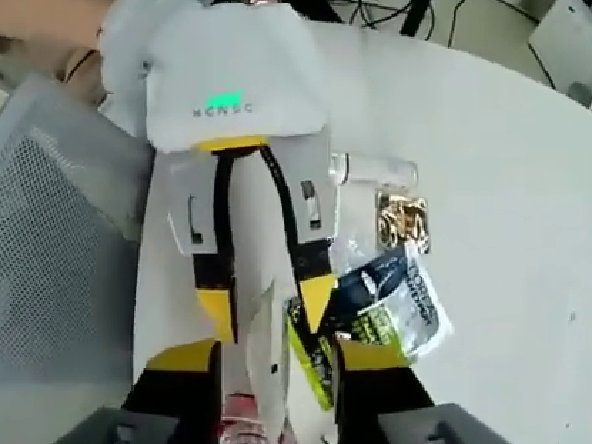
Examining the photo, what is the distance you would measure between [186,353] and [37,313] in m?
0.237

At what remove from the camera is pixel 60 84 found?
0.180 meters

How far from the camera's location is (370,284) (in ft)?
0.931

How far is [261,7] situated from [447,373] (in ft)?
1.133

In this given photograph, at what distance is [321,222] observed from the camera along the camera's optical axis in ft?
0.537

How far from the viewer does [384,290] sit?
283 millimetres

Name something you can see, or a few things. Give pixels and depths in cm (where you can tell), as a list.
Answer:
- green packet (390, 301): 28.0 cm
- round white table (512, 224): 32.8 cm
- tube (261, 351)

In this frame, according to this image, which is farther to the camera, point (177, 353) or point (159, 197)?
point (159, 197)

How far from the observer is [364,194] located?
316 millimetres

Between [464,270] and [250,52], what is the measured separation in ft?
1.052

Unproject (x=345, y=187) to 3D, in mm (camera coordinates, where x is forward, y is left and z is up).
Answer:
(316, -53, 36)

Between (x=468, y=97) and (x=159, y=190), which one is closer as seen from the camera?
(x=159, y=190)

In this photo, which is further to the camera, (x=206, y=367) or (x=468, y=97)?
(x=468, y=97)

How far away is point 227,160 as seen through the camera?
6.08 inches

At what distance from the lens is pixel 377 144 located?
33.8 centimetres

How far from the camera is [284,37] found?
0.287 ft

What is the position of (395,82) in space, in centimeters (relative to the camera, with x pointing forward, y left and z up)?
(37.6, -14.4, 19.5)

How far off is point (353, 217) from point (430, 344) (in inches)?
6.24
